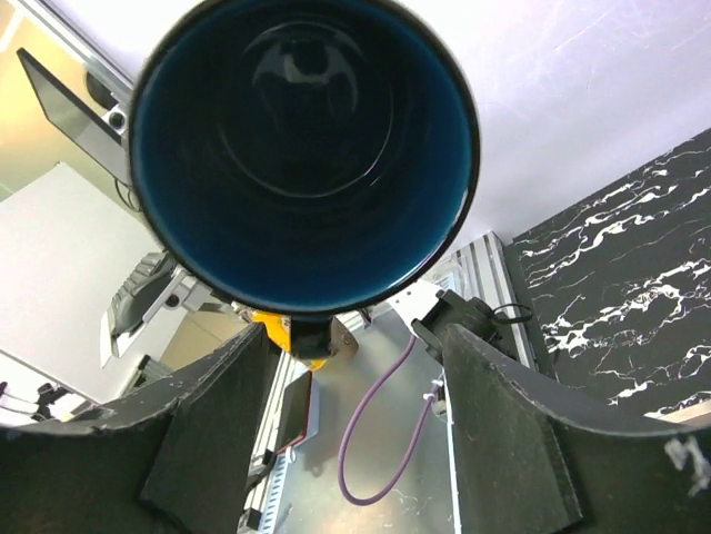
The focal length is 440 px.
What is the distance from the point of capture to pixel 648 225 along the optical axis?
57.0 cm

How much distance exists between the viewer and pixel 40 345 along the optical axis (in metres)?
1.712

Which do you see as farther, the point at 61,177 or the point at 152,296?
the point at 61,177

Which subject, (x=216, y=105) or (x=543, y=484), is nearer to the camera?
(x=543, y=484)

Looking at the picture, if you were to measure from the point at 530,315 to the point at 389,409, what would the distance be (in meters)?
0.256

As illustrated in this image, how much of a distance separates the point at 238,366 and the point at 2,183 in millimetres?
2660

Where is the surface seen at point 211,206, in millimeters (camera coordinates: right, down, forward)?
(-49, -22, 144)

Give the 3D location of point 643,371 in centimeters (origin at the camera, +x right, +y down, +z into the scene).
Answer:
(29.9, 10.5, 45.4)

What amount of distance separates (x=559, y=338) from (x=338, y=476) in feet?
1.148

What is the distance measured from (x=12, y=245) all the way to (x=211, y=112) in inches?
86.60

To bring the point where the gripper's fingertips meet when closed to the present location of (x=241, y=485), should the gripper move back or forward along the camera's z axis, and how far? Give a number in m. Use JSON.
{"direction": "back", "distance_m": 0.039}

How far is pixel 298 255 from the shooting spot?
154 mm

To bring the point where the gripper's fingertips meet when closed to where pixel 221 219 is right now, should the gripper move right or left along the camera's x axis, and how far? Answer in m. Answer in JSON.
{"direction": "left", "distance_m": 0.045}

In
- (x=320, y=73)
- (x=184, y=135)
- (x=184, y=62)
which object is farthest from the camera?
(x=320, y=73)

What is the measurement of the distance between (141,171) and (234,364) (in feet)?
0.167

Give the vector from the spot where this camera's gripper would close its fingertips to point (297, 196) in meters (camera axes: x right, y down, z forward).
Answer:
(-0.023, -0.050, 0.026)

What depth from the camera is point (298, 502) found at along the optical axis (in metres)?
0.682

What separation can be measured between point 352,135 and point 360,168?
0.014m

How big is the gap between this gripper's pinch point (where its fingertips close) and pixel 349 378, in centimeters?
67.8

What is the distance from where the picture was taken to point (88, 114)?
1.788 ft

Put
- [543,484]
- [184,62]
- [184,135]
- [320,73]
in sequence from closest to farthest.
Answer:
[543,484], [184,62], [184,135], [320,73]

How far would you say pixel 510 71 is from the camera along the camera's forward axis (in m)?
0.622

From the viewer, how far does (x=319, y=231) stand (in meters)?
0.165

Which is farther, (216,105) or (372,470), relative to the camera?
(372,470)

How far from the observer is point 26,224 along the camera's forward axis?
190.0 centimetres

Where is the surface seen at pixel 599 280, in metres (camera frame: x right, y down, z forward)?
(0.314, 0.012, 0.567)

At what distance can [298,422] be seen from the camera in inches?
30.06
